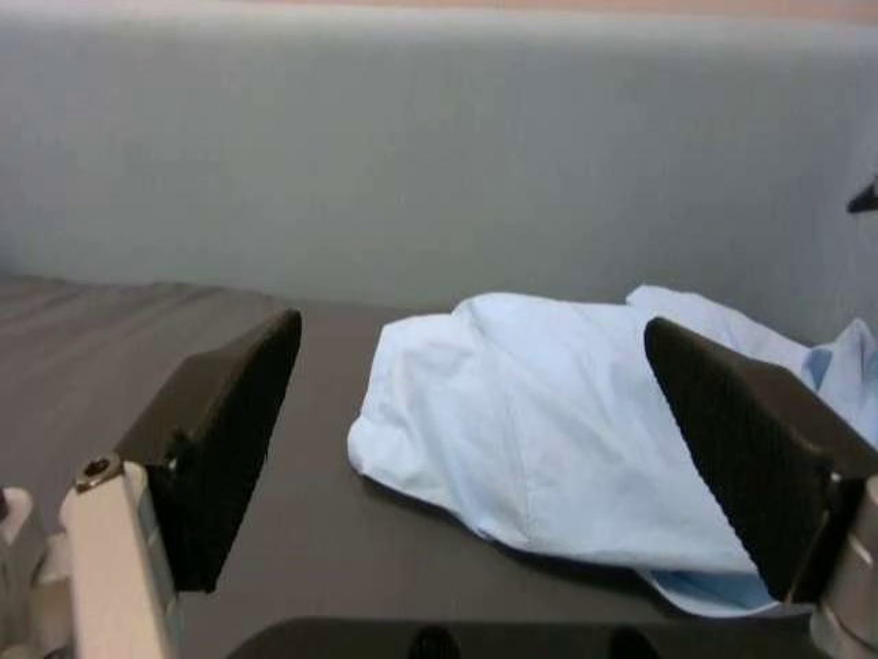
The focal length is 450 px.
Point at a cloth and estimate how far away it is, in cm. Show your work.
Location: (516, 412)
Endpoints: (590, 561), (637, 289)
Apparent size = √((637 - 590)² + (561 - 289)²) = 276 px
Actual size ≈ 28.5 cm
Depth = focal length · actual size / apparent size = 450 · 28.5 / 276 = 46.5 cm
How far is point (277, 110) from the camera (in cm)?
72.8
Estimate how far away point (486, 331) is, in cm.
53.2
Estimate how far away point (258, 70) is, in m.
0.714
